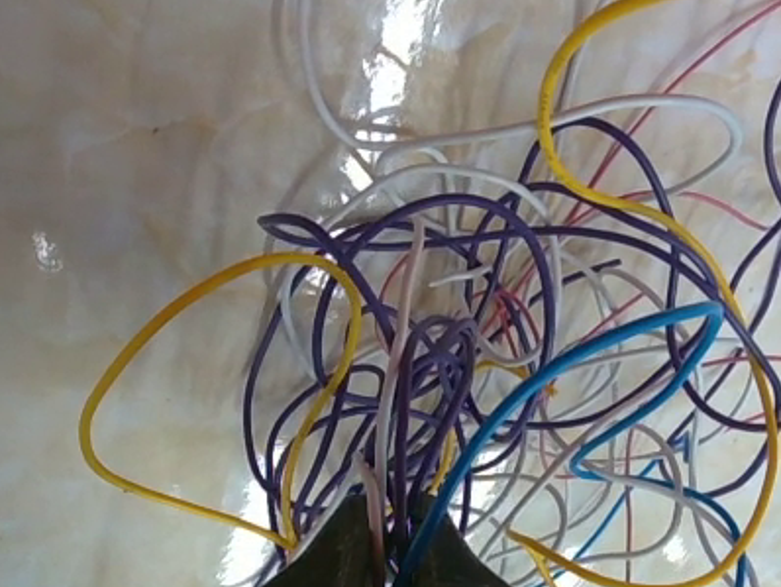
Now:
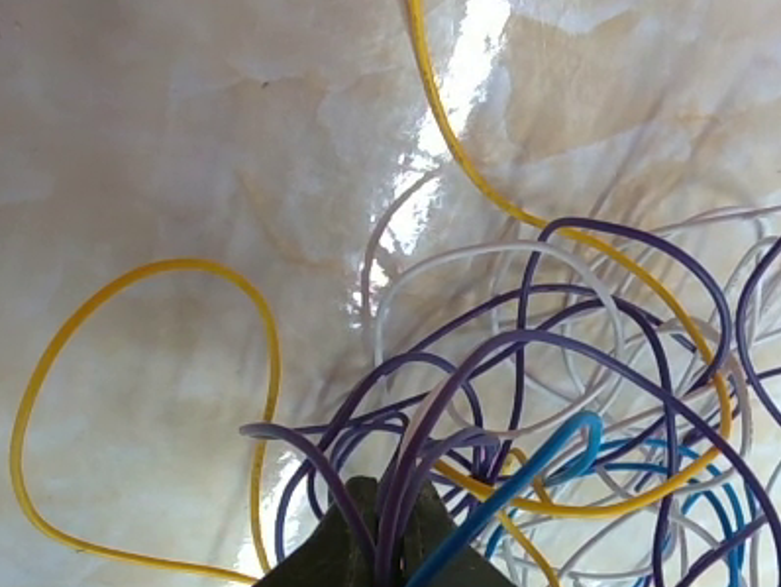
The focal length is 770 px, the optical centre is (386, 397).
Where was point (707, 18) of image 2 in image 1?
[574, 22]
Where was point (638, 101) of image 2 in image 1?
[520, 105]
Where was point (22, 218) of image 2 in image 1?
out of view
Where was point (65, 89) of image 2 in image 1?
out of view
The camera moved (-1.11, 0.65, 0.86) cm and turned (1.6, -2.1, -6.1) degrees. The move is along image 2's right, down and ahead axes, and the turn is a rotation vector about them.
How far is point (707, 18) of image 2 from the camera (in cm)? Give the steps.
Same point in image 1: (574, 22)
Lens distortion: small
Corrected for the turn = (574, 22) rotated by (-1.6, 2.1, 6.1) degrees = (639, 68)
Shift in x = 639 - 707 = -68 px
Pixels from centre = 639 - 386 = 253 px
Depth = (focal length × move right - pixels from centre × move ahead) / shift = (770 × (-1.11) - 253 × 0.86) / (-68) = (-854.7 - 217.58) / (-68) = -1072.28 / (-68) = 15.8 cm
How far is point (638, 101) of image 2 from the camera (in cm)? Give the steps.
Same point in image 1: (520, 105)
Lens distortion: small
Corrected for the turn = (520, 105) rotated by (-1.6, 2.1, 6.1) degrees = (577, 144)
Shift in x = 577 - 638 = -61 px
Pixels from centre = 577 - 386 = 191 px
Depth = (focal length × move right - pixels from centre × move ahead) / shift = (770 × (-1.11) - 191 × 0.86) / (-61) = (-854.7 - 164.26) / (-61) = -1018.96 / (-61) = 16.7 cm
